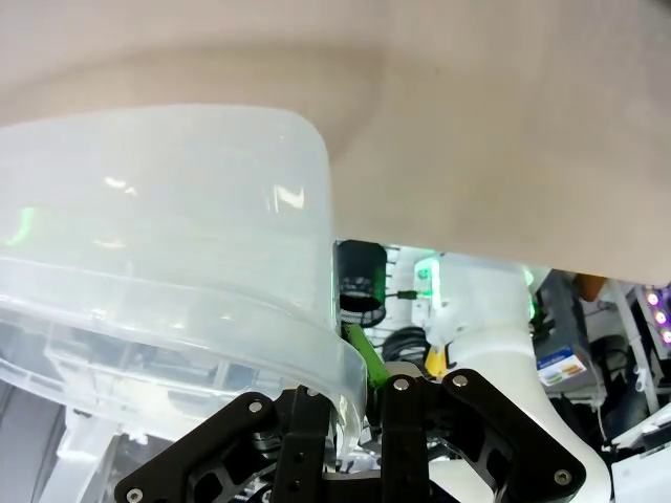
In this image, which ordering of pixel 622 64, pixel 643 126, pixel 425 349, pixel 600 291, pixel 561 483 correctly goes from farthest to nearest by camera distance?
pixel 600 291, pixel 425 349, pixel 643 126, pixel 622 64, pixel 561 483

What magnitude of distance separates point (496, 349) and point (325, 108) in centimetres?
30.8

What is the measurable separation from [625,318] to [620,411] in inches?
20.05

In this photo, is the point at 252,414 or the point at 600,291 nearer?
the point at 252,414

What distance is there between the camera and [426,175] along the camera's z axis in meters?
0.280

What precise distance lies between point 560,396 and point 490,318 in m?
2.253

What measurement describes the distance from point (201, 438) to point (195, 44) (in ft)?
0.776

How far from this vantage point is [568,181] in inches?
10.44

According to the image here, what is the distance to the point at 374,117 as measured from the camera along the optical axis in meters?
0.250

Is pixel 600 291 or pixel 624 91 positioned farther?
pixel 600 291

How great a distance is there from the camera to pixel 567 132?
0.767 ft

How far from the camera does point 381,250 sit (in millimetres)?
528

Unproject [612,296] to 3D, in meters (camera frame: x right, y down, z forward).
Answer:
(1.291, 0.171, 1.442)

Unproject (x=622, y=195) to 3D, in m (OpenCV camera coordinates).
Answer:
(0.251, -0.056, 0.264)

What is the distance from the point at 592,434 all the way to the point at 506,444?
7.715 feet

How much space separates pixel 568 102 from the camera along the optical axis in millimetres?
217

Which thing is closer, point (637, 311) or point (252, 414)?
point (252, 414)

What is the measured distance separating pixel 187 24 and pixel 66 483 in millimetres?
1138

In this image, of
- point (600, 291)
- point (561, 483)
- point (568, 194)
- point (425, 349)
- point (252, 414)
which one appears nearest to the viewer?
point (561, 483)

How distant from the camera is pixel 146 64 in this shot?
225 mm

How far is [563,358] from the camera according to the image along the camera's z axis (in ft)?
4.192

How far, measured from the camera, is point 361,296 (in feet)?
1.630

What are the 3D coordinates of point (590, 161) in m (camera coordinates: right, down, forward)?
(0.202, -0.077, 0.247)
